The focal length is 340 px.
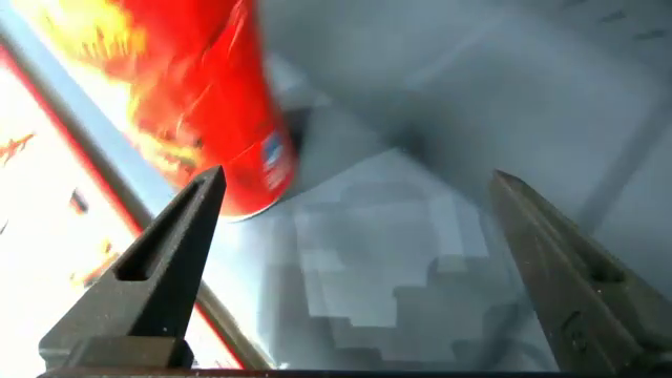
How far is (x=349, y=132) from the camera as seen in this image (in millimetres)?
222

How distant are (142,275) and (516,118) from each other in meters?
0.23

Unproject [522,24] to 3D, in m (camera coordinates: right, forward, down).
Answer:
(0.142, 0.266, -0.126)

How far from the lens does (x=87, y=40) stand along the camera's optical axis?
0.09 meters

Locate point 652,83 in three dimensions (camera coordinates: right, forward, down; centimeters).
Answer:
(20.9, 23.1, -7.0)

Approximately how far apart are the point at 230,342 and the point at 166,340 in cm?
10.8

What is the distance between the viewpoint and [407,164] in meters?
0.21

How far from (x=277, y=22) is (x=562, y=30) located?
0.706ft

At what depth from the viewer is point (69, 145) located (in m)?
0.22

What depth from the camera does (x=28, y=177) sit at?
20.7 cm

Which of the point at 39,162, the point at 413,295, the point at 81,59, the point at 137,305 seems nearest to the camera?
the point at 137,305

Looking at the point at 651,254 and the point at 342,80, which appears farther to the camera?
the point at 342,80

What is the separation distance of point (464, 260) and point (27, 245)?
236 millimetres

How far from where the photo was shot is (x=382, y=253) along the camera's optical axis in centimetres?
18.1

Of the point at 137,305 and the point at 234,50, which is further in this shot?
the point at 234,50

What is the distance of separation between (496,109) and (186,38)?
0.666 ft

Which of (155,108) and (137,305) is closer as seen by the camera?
(137,305)

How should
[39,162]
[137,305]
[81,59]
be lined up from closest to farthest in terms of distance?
[137,305]
[81,59]
[39,162]

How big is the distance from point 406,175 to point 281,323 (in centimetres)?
10.7

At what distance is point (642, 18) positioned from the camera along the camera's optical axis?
0.23 m

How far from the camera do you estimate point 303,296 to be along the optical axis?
0.17 m

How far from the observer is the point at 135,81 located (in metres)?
0.10

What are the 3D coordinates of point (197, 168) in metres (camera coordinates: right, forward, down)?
(-0.056, 0.138, -0.008)
